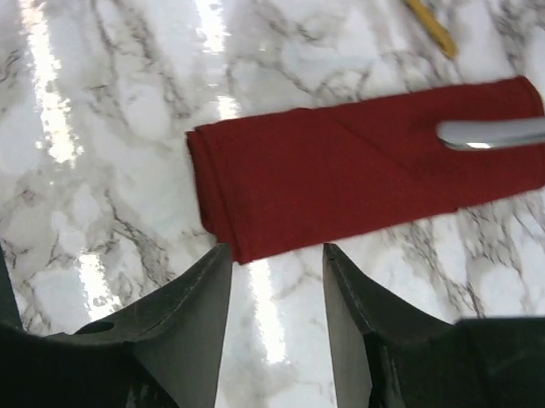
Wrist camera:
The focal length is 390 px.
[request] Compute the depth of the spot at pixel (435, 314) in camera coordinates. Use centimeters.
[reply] 29.7
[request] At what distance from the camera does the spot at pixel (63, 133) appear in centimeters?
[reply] 23.4
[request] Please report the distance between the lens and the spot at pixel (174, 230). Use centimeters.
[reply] 25.1
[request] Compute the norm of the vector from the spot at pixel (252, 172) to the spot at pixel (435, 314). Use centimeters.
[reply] 18.4
